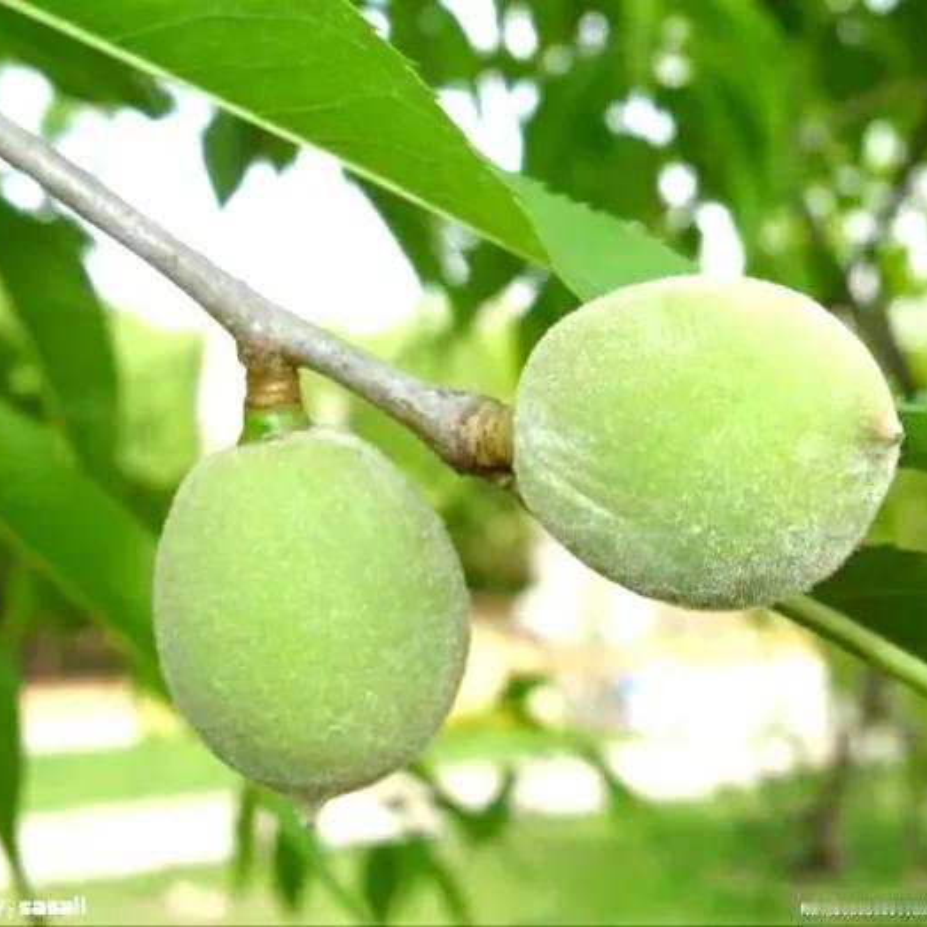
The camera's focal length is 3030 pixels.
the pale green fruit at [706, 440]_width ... 0.029 metres
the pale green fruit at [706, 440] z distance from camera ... 0.269 metres
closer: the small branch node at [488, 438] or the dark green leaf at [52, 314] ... the small branch node
